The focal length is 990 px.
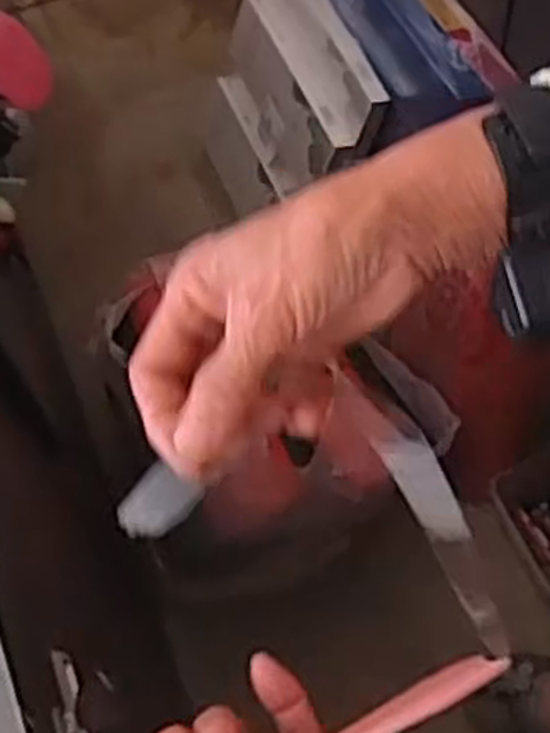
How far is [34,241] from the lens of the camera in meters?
1.418

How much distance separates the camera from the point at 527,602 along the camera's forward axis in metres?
1.142

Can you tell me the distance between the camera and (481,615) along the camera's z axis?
3.764ft

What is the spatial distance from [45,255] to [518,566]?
0.753 m

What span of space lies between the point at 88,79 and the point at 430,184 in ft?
4.188

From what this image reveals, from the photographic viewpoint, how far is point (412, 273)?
14.13 inches

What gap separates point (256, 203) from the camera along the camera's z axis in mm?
1293

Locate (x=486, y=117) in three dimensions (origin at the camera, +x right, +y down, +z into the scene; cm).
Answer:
(7.7, -9.1, 34.8)

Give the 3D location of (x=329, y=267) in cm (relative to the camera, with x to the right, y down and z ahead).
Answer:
(1.9, -3.5, 34.5)

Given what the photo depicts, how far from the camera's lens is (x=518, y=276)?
0.333m

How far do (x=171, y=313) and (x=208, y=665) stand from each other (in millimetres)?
755

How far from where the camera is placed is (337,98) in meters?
1.112

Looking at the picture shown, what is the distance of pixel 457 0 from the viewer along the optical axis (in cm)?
105.5

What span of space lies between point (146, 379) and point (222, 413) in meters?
0.036

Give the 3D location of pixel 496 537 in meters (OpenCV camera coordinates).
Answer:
(0.254, 0.188, 1.167)

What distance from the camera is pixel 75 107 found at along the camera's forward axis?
4.870 feet
